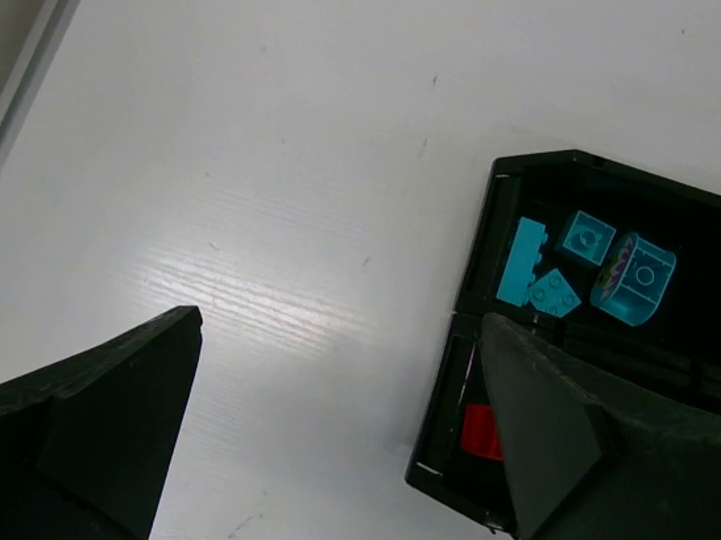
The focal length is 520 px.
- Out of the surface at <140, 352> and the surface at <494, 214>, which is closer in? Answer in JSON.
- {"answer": "surface at <140, 352>"}
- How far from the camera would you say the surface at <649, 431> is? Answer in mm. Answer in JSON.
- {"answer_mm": 66}
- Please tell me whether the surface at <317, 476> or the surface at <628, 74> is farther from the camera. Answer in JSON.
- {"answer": "surface at <628, 74>"}
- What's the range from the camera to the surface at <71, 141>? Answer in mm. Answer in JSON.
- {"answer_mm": 399}
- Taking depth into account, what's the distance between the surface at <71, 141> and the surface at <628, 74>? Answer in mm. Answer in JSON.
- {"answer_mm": 458}
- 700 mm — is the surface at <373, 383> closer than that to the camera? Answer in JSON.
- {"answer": true}
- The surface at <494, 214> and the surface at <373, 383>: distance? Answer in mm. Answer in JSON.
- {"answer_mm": 152}
